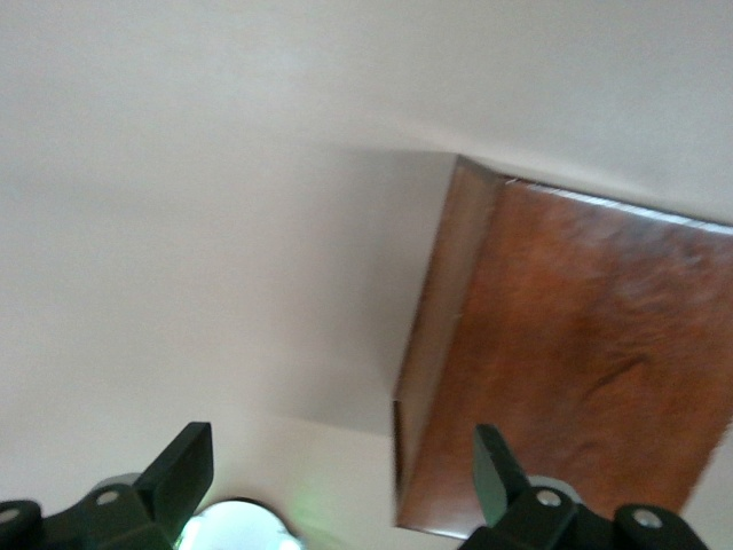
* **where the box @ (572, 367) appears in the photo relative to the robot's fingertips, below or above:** above
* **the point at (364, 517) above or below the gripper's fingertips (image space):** below
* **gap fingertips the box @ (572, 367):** 264mm
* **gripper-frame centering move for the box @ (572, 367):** right: 175mm; down: 26mm
